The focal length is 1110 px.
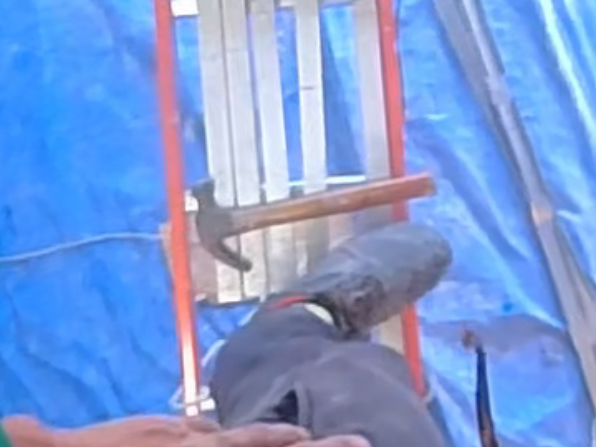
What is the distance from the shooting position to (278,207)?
1.479m

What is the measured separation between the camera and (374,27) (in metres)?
1.509

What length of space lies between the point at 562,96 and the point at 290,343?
1.783 m

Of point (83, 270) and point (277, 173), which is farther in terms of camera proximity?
point (83, 270)

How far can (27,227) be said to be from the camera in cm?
263.6

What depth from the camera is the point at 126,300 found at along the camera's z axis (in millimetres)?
2645

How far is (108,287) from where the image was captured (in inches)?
104.14

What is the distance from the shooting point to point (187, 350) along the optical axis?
154.0cm

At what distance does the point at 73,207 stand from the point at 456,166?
90.3 centimetres

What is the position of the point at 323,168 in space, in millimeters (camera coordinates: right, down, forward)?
(34, -74, 1486)

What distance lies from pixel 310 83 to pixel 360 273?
26.4 centimetres

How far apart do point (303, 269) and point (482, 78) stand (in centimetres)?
121.6

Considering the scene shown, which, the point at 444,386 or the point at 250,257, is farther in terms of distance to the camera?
the point at 444,386

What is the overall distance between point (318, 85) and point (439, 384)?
1.219 meters

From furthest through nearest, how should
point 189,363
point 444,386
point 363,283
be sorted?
1. point 444,386
2. point 189,363
3. point 363,283

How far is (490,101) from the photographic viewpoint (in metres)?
2.563

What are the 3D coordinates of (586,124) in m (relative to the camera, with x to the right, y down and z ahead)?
(0.682, -0.232, 2.602)

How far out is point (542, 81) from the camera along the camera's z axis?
258.6 cm

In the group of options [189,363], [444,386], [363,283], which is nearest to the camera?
[363,283]

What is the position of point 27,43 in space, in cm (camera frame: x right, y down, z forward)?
(-63.4, -42.1, 261.6)

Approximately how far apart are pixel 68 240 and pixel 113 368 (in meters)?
0.320

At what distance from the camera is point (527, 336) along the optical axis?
2.520 metres

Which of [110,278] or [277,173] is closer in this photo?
[277,173]
